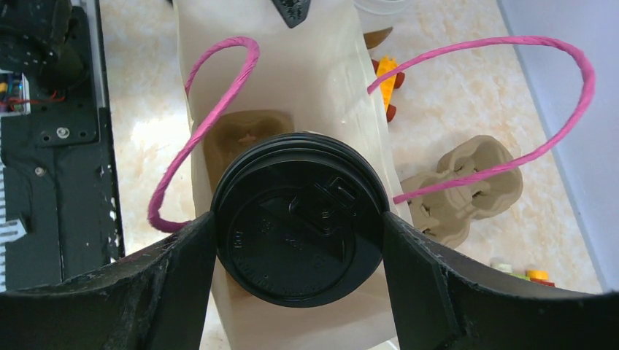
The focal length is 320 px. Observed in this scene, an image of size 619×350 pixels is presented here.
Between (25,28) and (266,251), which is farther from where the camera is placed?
(25,28)

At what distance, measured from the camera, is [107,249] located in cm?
38.3

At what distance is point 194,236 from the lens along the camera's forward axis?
0.362 ft

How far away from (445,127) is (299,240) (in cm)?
46.8

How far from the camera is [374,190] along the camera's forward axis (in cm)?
13.9

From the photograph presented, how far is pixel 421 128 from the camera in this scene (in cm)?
51.8

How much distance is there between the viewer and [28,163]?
0.379 m

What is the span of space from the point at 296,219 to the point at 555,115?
25.49 inches

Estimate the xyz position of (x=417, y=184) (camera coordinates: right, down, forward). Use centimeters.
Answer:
(14.2, 0.9, 41.6)

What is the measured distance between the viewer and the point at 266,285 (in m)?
0.141

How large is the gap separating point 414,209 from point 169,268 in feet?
1.331

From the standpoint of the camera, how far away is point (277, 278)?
141 millimetres

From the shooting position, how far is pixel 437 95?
0.540m

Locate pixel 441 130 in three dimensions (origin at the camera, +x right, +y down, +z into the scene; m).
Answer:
(0.219, -0.077, 0.525)

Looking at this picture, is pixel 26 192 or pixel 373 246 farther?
pixel 26 192

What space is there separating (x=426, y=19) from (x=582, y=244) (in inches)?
18.95

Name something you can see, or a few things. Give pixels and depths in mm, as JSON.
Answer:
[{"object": "black lid", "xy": [299, 234], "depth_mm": 137}]

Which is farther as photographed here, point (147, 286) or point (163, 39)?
point (163, 39)
